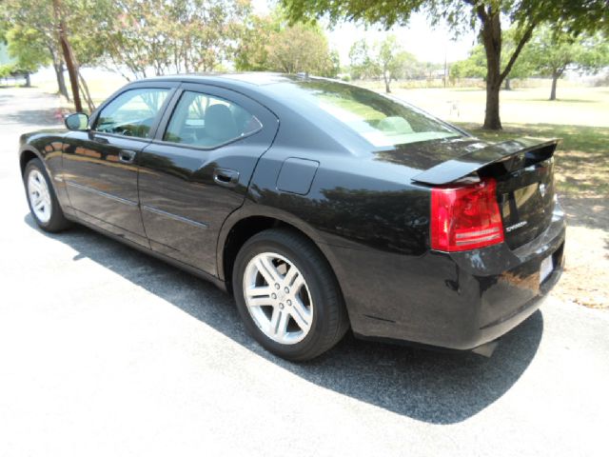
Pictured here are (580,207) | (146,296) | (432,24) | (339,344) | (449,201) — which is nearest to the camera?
(449,201)

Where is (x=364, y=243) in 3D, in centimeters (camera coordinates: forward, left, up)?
(227, -29, -7)

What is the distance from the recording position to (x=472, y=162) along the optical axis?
2182 mm

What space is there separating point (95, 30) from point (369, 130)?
17.3m

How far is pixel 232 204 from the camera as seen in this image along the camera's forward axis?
280 centimetres

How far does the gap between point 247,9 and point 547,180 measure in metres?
19.1

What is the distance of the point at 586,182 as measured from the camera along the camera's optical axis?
732cm

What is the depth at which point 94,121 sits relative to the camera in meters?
4.20

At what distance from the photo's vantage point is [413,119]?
3277 mm

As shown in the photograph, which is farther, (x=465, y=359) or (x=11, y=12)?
(x=11, y=12)

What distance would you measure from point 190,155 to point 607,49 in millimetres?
64708

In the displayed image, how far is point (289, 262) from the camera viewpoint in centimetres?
258

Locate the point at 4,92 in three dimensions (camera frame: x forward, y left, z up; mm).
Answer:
(47719, 30305, 13688)

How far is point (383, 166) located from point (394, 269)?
1.68ft

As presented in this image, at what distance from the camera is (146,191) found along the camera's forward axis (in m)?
3.40

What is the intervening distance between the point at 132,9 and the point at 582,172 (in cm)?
1561

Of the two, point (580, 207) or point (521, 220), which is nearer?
point (521, 220)

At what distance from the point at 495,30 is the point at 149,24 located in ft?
39.5

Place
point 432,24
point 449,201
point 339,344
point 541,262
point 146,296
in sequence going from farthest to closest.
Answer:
point 432,24, point 146,296, point 339,344, point 541,262, point 449,201

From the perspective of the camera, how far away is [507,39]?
89.1ft

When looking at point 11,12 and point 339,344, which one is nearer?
point 339,344

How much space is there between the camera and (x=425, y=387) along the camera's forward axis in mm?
2549

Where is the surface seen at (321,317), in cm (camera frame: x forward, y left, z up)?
(249, -9, -47)
